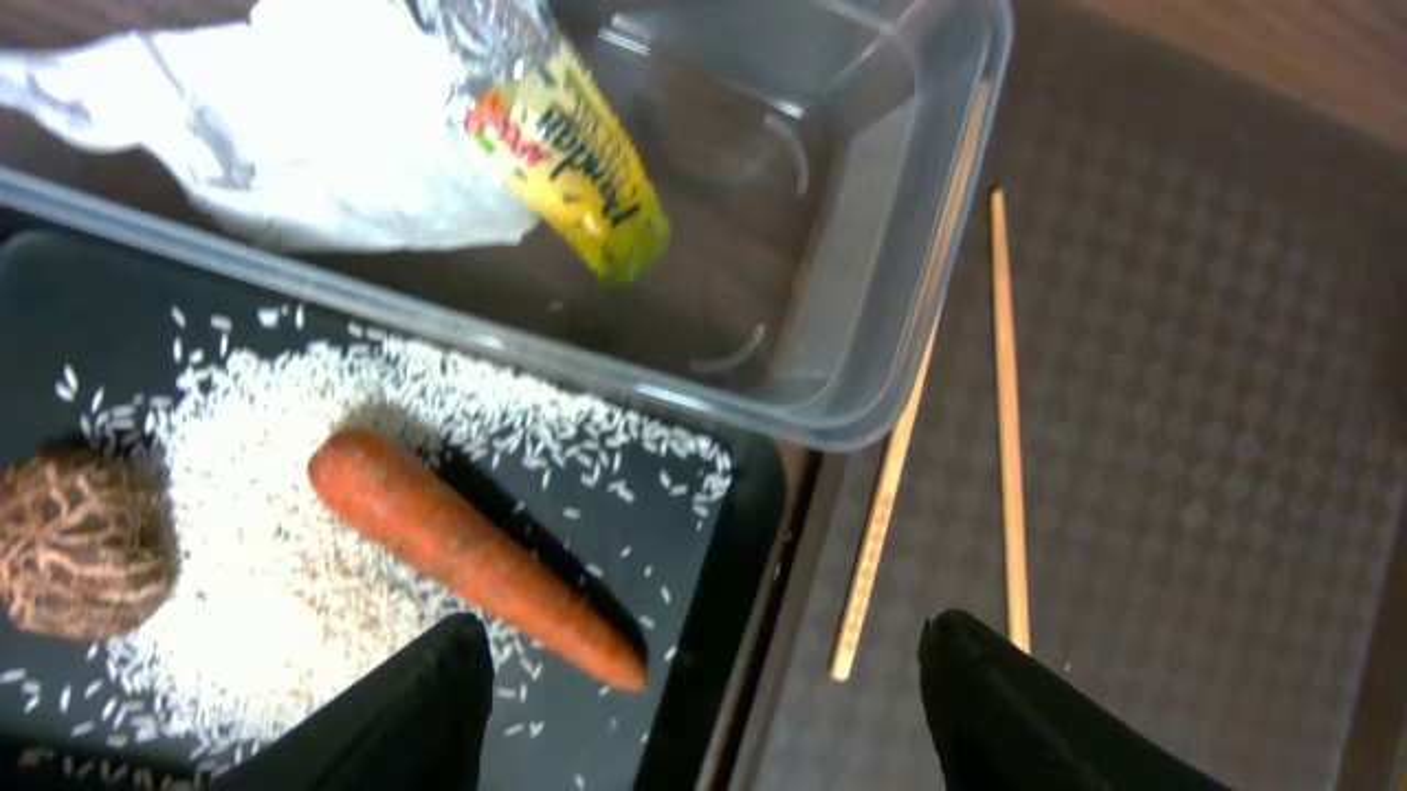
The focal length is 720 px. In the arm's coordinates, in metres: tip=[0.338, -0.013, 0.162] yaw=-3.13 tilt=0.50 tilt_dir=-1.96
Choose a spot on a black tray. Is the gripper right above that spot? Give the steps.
Black tray: at (91, 293)
Where the gripper would land: (608, 491)
Gap right in the picture ≈ -0.167 m
Gap up in the picture ≈ 0.066 m
Picture right, in the arm's axes = (cos(yaw), sin(yaw)) = (cos(-3.13), sin(-3.13)) = (-1.000, -0.012)
Picture up, in the arm's axes = (-sin(yaw), cos(yaw)) = (0.012, -1.000)
Move = gap right * picture right + gap up * picture up = -0.167 * (-1.000, -0.012) + 0.066 * (0.012, -1.000) = (0.168, -0.064) m
Goal = tip + move = (0.338, -0.013) + (0.168, -0.064) = (0.506, -0.077) m
Length of the move = sqrt(0.168^2 + (-0.064)^2) = 0.180 m
Lined up (within 0.02 m)? 0.180 >= 0.02, so no
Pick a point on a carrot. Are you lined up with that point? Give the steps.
Carrot: at (374, 484)
Where the gripper would land: (608, 491)
Gap right in the picture ≈ -0.074 m
Gap up in the picture ≈ 0.007 m
Picture right, in the arm's axes = (cos(yaw), sin(yaw)) = (cos(-3.13), sin(-3.13)) = (-1.000, -0.012)
Picture up, in the arm's axes = (-sin(yaw), cos(yaw)) = (0.012, -1.000)
Move = gap right * picture right + gap up * picture up = -0.074 * (-1.000, -0.012) + 0.007 * (0.012, -1.000) = (0.074, -0.006) m
Goal = tip + move = (0.338, -0.013) + (0.074, -0.006) = (0.412, -0.019) m
Length of the move = sqrt(0.074^2 + (-0.006)^2) = 0.074 m
Lined up (within 0.02 m)? 0.074 >= 0.02, so no
